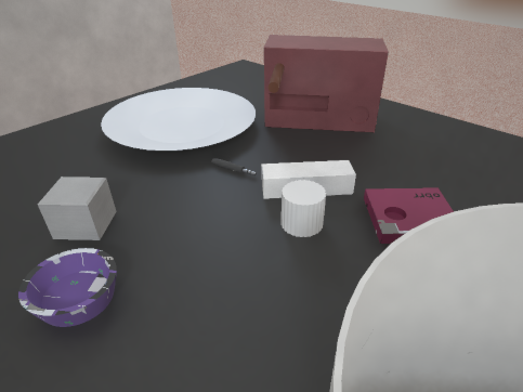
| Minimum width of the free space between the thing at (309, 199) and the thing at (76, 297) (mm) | 121mm |
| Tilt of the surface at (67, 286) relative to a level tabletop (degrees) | 0° |
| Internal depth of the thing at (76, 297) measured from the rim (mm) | 13mm |
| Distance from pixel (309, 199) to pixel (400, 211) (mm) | 80mm |
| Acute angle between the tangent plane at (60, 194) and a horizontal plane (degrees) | 0° |
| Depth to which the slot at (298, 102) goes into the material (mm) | 10mm |
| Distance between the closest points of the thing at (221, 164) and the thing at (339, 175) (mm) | 12mm |
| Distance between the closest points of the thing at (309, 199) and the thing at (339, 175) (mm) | 18mm |
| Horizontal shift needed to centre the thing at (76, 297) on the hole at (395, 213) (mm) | 232mm |
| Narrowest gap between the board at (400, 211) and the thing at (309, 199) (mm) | 40mm |
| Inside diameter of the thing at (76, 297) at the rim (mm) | 46mm |
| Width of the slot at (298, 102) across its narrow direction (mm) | 18mm |
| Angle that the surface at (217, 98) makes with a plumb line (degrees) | 75° |
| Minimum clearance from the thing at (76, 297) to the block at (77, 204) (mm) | 26mm |
